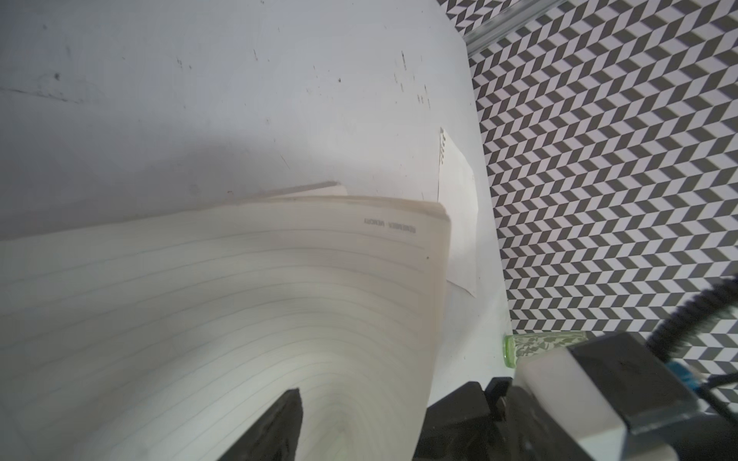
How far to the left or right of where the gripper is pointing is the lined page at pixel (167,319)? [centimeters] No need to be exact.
left by 9 centimeters
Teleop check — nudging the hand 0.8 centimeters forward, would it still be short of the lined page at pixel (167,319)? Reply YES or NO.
YES
